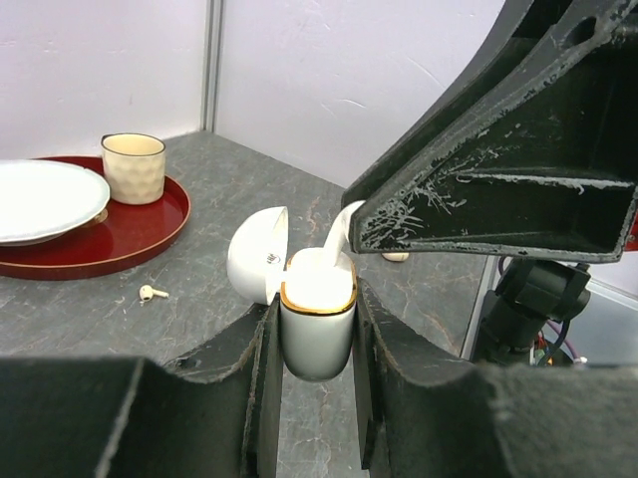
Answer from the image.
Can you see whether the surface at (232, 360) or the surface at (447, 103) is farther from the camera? The surface at (447, 103).
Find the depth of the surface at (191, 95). ~90.5 centimetres.
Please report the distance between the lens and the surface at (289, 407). ~38.0 centimetres.
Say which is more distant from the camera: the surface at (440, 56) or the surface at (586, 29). The surface at (440, 56).
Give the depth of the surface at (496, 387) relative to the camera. ~3.3 centimetres.
